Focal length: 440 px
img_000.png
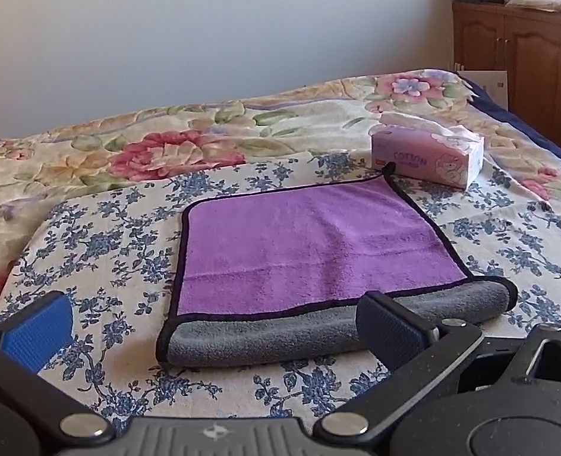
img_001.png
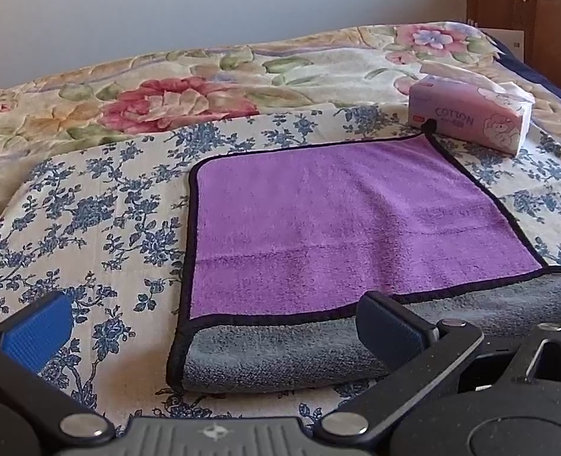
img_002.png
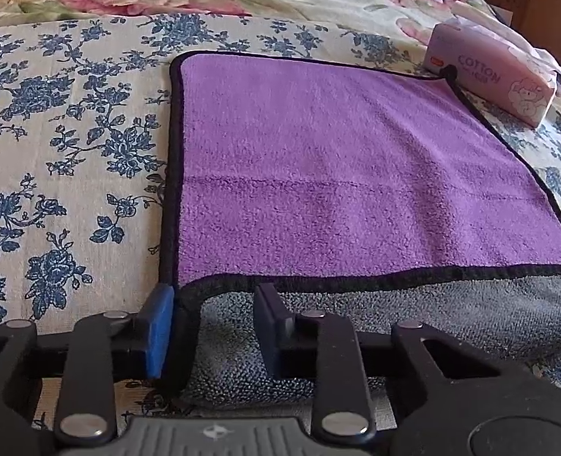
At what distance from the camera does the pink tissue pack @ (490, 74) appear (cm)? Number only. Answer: 43.0
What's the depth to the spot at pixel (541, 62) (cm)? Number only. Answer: 39.2
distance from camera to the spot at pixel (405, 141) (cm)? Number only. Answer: 31.9
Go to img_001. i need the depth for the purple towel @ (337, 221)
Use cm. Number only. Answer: 38.3
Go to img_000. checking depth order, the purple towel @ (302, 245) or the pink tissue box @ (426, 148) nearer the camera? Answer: purple towel
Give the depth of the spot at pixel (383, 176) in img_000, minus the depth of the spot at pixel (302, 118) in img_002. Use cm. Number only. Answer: 30.3
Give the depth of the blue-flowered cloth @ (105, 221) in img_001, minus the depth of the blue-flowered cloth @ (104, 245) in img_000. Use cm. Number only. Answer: -11.3
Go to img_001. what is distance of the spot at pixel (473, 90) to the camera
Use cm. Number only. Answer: 49.5
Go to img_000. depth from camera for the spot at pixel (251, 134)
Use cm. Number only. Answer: 93.1
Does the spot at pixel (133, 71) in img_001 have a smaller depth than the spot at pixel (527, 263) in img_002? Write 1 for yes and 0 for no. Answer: 0
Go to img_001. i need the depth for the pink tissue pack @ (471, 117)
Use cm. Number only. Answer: 49.9
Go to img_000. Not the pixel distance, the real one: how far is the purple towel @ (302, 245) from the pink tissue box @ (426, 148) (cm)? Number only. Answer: 25.3
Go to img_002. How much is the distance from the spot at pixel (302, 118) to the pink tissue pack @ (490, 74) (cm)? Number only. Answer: 26.2
